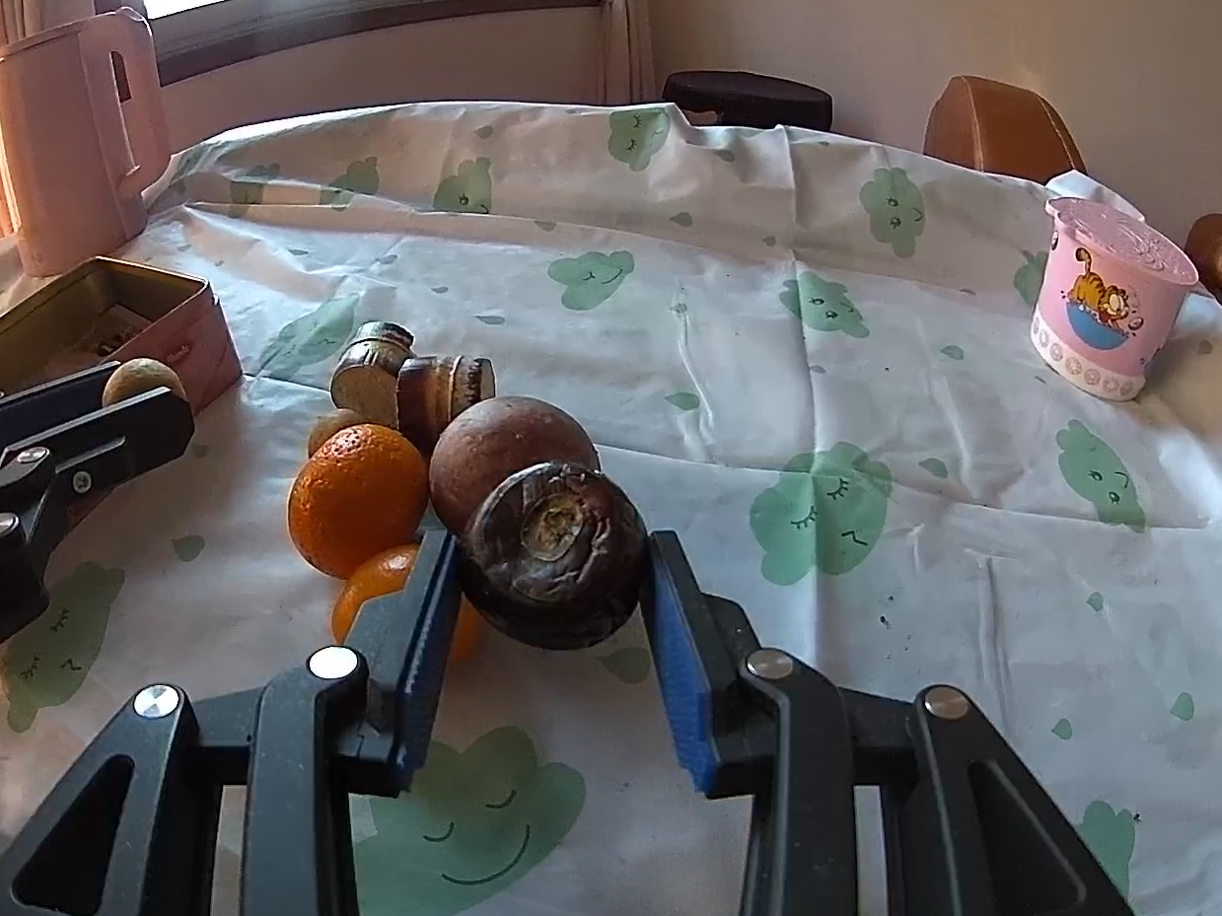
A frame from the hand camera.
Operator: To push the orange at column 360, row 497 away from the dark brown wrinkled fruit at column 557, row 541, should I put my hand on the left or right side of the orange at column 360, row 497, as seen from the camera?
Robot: right
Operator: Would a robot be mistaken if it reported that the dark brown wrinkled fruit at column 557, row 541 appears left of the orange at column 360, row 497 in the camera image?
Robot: yes
